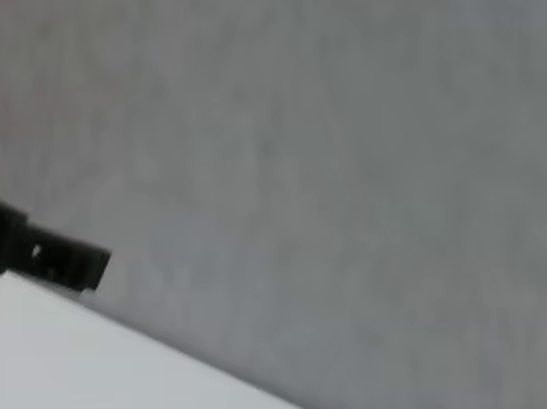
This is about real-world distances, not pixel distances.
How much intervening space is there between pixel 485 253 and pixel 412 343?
0.234 ft

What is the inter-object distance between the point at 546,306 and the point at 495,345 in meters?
0.039

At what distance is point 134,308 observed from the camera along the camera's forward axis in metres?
0.832

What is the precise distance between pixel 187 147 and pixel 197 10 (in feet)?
0.297

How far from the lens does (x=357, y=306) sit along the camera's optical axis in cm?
69.4

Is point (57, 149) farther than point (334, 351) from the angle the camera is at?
Yes

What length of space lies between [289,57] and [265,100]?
0.107 ft

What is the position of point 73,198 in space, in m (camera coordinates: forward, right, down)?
(0.865, -0.147, -0.004)

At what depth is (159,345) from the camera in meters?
0.799

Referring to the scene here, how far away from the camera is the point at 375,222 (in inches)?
26.86

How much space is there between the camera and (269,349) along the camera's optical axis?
743 millimetres

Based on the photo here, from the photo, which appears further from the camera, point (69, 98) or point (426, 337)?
point (69, 98)

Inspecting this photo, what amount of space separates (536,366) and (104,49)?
36.9cm

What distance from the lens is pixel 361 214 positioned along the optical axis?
689mm

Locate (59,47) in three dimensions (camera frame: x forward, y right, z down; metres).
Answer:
(0.858, -0.156, -0.115)

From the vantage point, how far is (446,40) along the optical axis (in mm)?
649

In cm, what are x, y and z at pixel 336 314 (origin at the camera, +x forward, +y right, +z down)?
(70.4, 3.7, 6.5)

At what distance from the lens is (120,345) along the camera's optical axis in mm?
796

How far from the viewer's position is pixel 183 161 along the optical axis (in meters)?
0.786

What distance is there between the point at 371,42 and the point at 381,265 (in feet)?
0.420
